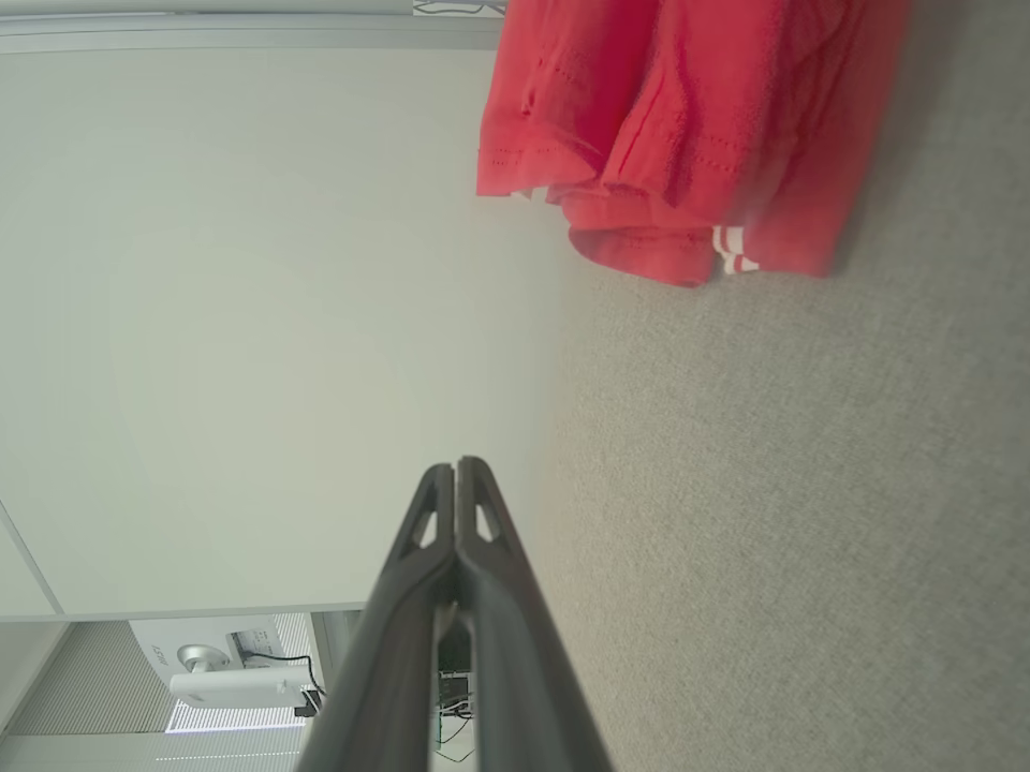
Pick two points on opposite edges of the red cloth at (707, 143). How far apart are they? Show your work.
Actual span ~ 14.5 cm
Endpoints: (482, 143), (872, 143)
Span in pixels = 872 - 482 = 390 px
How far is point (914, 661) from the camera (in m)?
0.136
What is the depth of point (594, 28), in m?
0.158
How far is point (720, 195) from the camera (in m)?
0.141
